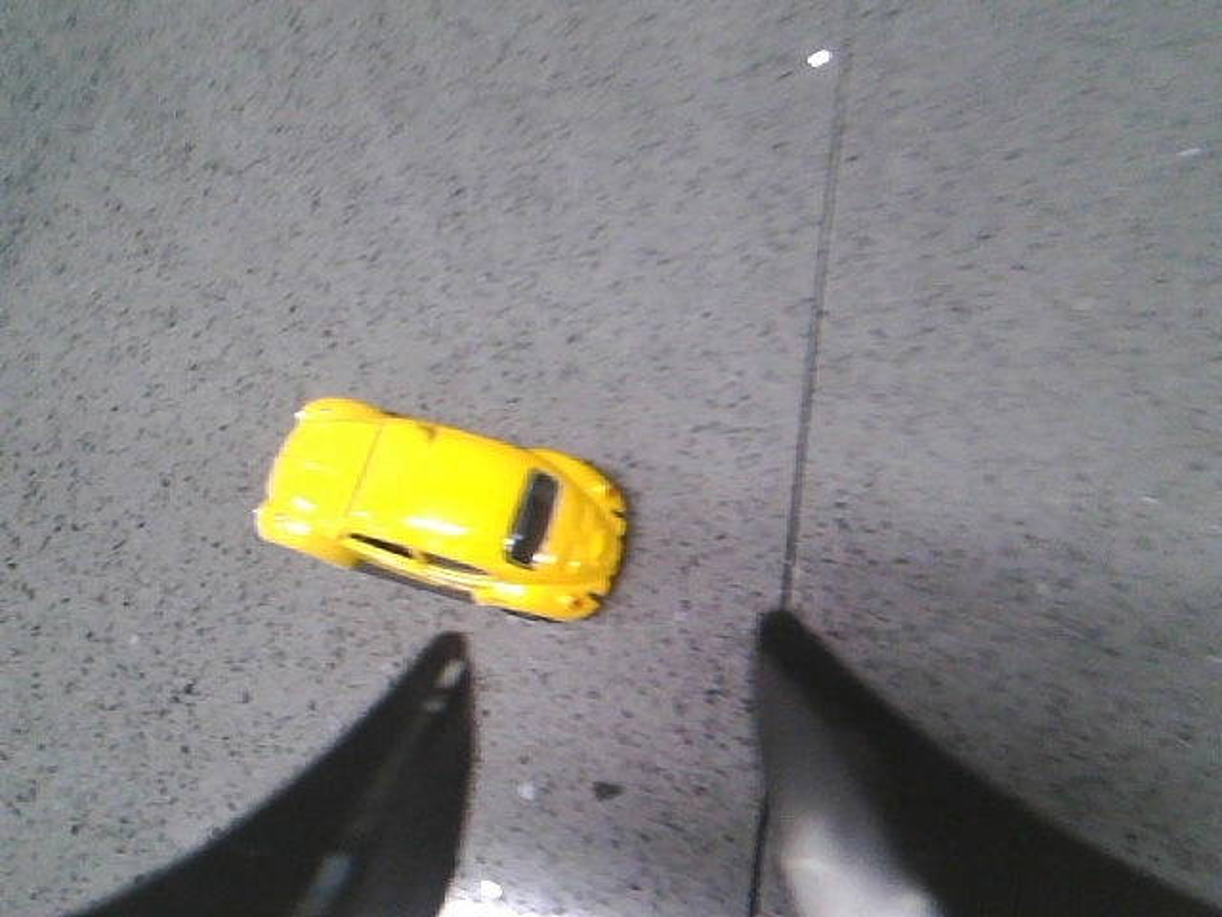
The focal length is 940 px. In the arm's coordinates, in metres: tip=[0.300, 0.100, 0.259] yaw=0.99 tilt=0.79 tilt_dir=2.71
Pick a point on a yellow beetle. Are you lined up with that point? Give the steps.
Yellow beetle: at (485, 520)
Spot straight below the gripper: (713, 780)
Error right in the picture ≈ -0.053 m
Error up in the picture ≈ 0.062 m
Picture right, in the arm's axes = (cos(yaw), sin(yaw)) = (cos(0.99), sin(0.99)) = (0.549, 0.836)
Picture up, in the arm's axes = (-sin(yaw), cos(yaw)) = (-0.836, 0.549)
Move = error right × picture right + error up × picture up = -0.053 × (0.549, 0.836) + 0.062 × (-0.836, 0.549) = (-0.081, -0.010) m
Target = tip + move = (0.300, 0.100) + (-0.081, -0.010) = (0.219, 0.090) m
Distance to move = √((-0.081)² + (-0.010)²) = 0.082 m
Lined up (within 0.02 m)? 0.082 ≥ 0.02, so no
